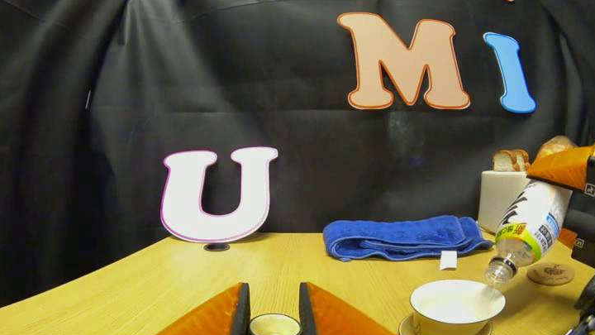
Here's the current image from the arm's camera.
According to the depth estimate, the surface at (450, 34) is 63.3 cm from the camera.
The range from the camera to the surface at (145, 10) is 65.7 cm.
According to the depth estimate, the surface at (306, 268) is 43.6 cm from the camera.
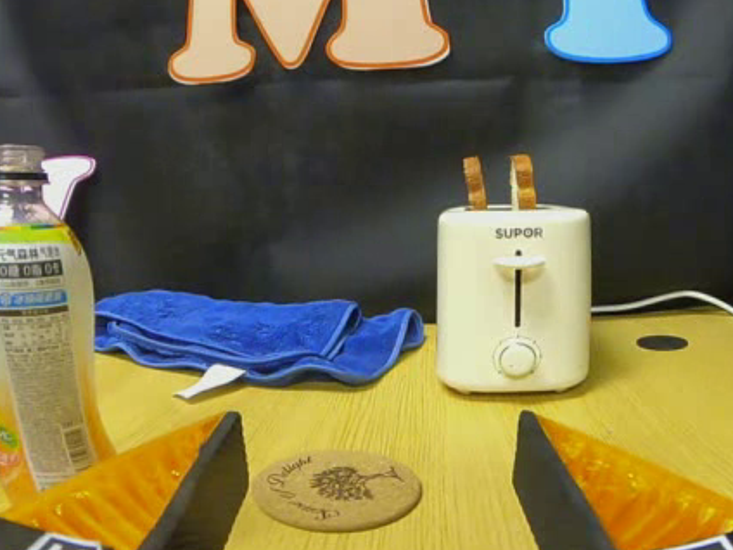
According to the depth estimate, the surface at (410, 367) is 58.2 cm from the camera.
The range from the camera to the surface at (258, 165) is 77.0 cm.
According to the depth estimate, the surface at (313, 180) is 76.2 cm from the camera.
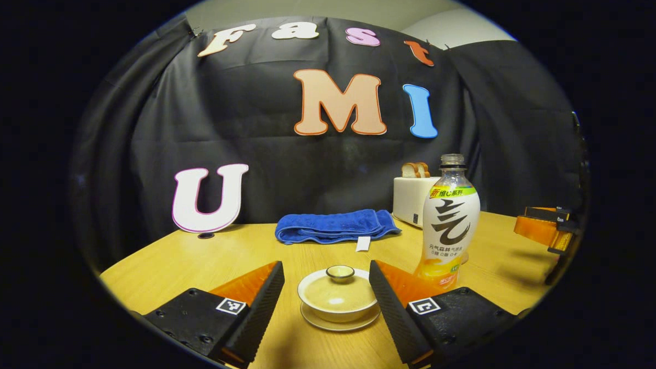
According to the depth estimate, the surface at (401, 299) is 7.5 cm from the camera.
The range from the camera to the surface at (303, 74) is 57.9 cm.
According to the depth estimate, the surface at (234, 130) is 62.7 cm from the camera.
